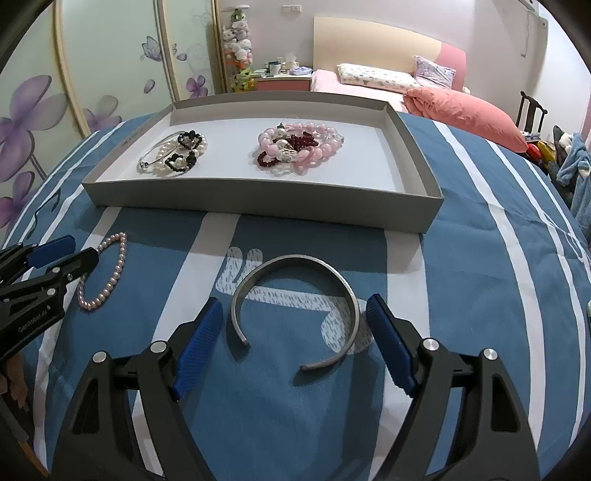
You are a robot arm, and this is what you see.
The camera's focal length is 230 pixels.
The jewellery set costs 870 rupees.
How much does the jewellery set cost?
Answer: 870 rupees
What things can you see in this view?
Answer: A tray, beaded bracelets, a metal bangle, a striped cloth, a bed, pillows, a chair and gripper fingers
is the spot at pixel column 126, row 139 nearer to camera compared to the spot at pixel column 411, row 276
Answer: nope
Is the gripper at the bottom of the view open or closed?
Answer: Open
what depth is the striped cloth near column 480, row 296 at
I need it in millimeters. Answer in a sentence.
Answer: Its depth is about 118 millimetres.
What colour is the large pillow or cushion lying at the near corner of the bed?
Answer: It is a coral pink colour.
